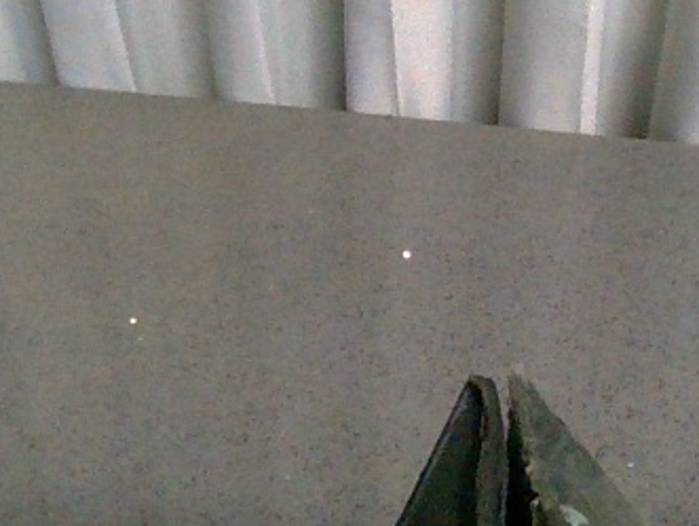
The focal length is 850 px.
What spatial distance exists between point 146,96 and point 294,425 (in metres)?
0.45

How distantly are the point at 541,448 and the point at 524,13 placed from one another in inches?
23.93

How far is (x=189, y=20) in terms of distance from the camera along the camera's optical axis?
0.73m

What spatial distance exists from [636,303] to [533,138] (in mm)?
231

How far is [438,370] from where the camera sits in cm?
46.3

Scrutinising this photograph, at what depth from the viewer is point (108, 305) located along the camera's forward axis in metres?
0.53

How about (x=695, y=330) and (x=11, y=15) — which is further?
(x=11, y=15)

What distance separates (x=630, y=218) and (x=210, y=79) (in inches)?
15.53

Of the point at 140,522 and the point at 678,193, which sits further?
the point at 678,193

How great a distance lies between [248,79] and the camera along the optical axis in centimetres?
73.8

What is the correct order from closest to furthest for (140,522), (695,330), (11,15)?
(140,522), (695,330), (11,15)

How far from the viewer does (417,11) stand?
65.5 cm

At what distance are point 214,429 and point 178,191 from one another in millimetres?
257

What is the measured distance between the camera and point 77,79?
786 millimetres

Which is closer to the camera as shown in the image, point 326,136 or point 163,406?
point 163,406

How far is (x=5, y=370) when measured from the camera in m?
0.48

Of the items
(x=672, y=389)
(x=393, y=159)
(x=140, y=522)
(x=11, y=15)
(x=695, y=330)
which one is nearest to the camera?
(x=140, y=522)

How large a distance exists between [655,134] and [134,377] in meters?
0.47

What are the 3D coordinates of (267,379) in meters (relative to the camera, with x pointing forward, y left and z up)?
(0.466, 0.044, -0.062)

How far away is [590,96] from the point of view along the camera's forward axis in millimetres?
678

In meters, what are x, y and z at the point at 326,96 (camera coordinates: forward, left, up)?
(0.749, 0.020, 0.149)

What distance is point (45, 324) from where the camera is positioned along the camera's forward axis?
515 mm

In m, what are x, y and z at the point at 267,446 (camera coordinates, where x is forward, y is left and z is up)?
(0.425, 0.040, -0.090)
